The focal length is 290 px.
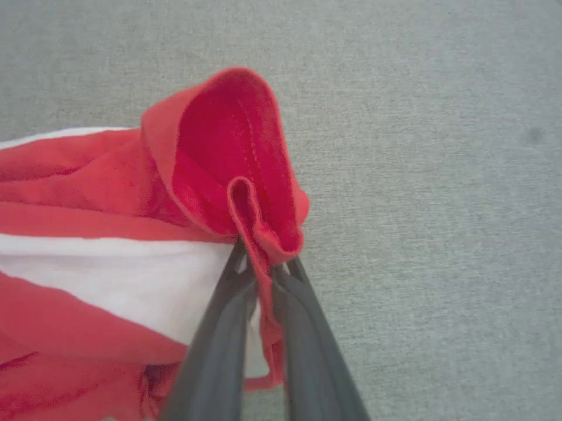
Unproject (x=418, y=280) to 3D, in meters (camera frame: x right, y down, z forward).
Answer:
(0.065, 0.033, 0.144)

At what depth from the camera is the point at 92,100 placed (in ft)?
0.491

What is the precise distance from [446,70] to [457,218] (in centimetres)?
10.1

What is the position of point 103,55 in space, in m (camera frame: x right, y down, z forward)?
(-0.107, -0.094, 0.162)

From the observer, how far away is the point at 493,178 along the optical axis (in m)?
0.171

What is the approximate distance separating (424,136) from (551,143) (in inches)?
3.49

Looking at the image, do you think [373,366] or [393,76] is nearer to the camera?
[373,366]

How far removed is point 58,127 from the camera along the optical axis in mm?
142

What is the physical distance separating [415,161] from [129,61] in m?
0.174

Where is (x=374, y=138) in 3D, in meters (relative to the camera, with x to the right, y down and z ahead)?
(0.051, -0.040, 0.165)

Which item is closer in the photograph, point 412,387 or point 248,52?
point 412,387

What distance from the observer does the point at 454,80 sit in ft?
0.627

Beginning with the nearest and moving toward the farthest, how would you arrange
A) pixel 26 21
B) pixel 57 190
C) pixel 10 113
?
pixel 57 190, pixel 10 113, pixel 26 21

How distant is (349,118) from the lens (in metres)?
0.168

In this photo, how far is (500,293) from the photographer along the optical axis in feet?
0.492

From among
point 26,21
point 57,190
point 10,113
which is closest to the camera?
point 57,190

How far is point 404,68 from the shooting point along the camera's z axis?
7.39 inches

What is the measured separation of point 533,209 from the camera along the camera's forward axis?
0.558 feet

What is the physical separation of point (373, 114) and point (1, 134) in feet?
0.672

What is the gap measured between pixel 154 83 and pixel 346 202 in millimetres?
126

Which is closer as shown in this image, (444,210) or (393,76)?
(444,210)

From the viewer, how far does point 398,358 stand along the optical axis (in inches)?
5.17

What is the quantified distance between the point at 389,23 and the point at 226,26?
111mm
